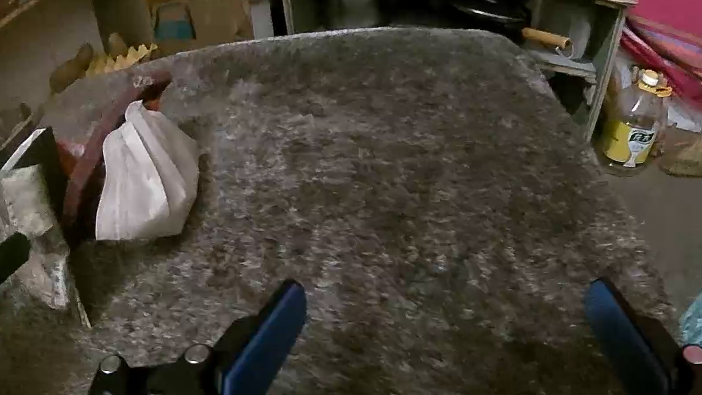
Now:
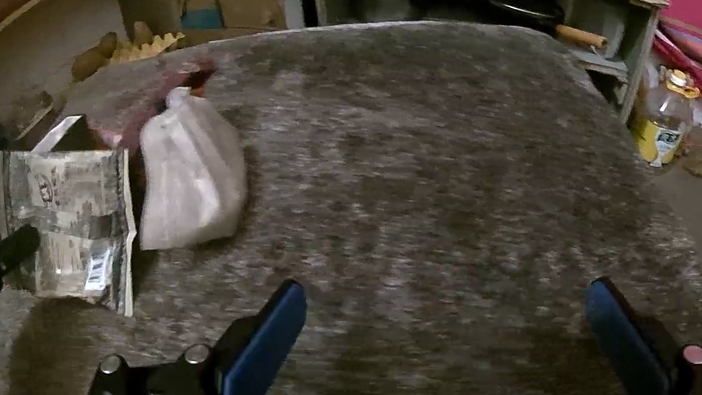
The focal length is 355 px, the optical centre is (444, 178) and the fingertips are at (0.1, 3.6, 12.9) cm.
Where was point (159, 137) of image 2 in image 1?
[116, 147]
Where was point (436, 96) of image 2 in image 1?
[381, 101]
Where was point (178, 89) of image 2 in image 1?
[134, 102]
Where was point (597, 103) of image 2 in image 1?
[546, 103]
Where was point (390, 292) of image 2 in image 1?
[318, 294]
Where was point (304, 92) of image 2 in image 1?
[257, 101]
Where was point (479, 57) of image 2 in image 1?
[430, 62]
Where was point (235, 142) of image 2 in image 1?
[190, 151]
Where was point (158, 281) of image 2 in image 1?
[114, 284]
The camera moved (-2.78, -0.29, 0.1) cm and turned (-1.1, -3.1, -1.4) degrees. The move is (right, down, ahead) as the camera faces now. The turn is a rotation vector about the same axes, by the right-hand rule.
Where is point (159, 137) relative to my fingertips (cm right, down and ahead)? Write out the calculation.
Match in image 1: (116, 147)
Lens distortion: too large to triangulate
Estimated depth ~ 15.4 cm
Right of the camera ~ -16.4 cm
Down from the camera ~ -2.3 cm
Offset = (right, down, depth) - fingertips = (-16.4, -2.3, 15.4) - (0.1, 3.6, 12.9) = (-16.5, -5.9, 2.5) cm
Between the fingers? no
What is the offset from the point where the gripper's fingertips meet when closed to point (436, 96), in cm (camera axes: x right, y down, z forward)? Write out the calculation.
Match in image 1: (381, 101)
Lens distortion: small
With the camera's turn undone = (381, 101) rotated by (1.1, 3.1, 1.4) degrees = (402, 93)
Shift in x = 402 - 436 = -34 px
Pixels from centre = 402 - 444 = -42 px
Depth = (focal length * move right - pixels from centre * move ahead) / shift = (355 * (-2.78) - (-42) * 0.1) / (-34) = (-986.9 - (-4.2)) / (-34) = -982.7 / (-34) = 28.9 cm
Right of the camera = (x - centre x) * depth / focal length = (436 - 444) * 28.9 / 355 = -0.7 cm
Down from the camera = (y - centre y) * depth / focal length = (96 - 178) * 28.9 / 355 = -6.7 cm
Offset = (right, down, depth) - fingertips = (-0.7, -6.7, 28.9) - (0.1, 3.6, 12.9) = (-0.8, -10.3, 16.0) cm
Between the fingers? no
